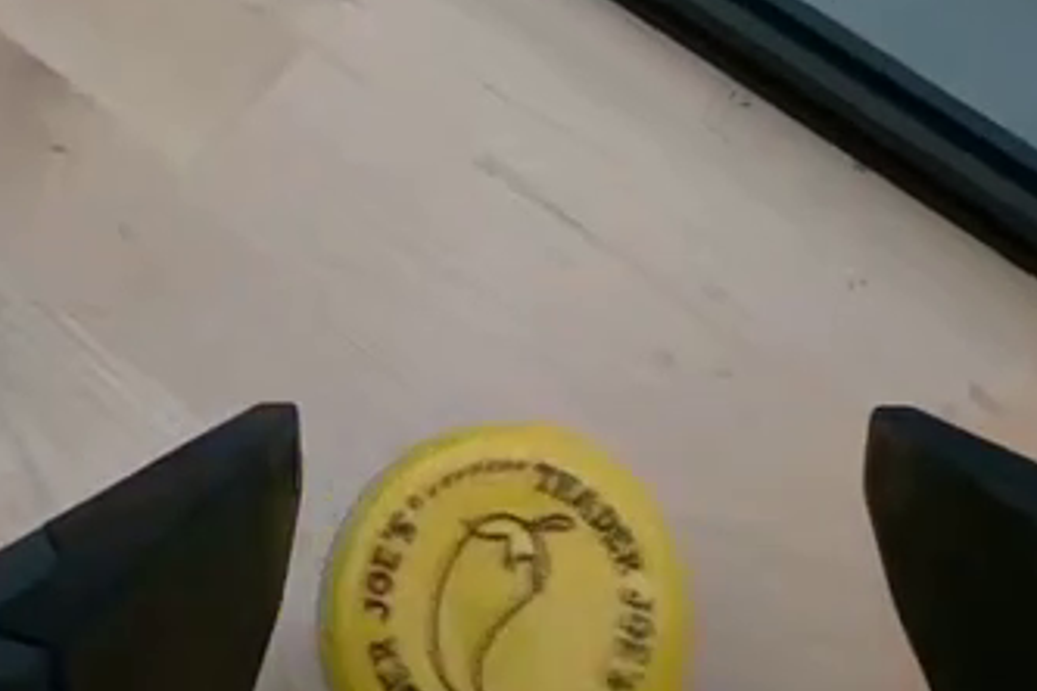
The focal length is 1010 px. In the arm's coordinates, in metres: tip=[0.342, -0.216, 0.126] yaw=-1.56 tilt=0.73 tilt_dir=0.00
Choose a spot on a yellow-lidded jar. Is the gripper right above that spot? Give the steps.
Yellow-lidded jar: pixel (499, 617)
Where the gripper would land: (570, 484)
Offset right in the picture ~ -0.009 m
Offset up in the picture ~ -0.017 m
Picture right, in the arm's axes = (cos(yaw), sin(yaw)) = (cos(-1.56), sin(-1.56)) = (0.011, -1.000)
Picture up, in the arm's axes = (-sin(yaw), cos(yaw)) = (1.000, 0.011)
Move = offset right * picture right + offset up * picture up = -0.009 * (0.011, -1.000) + (-0.017) * (1.000, 0.011) = (-0.017, 0.009) m
Target = tip + move = (0.342, -0.216) + (-0.017, 0.009) = (0.325, -0.207) m
Length of the move = sqrt((-0.017)**2 + 0.009**2) = 0.019 m
Lined up (within 0.02 m)? 0.019 < 0.02, so yes
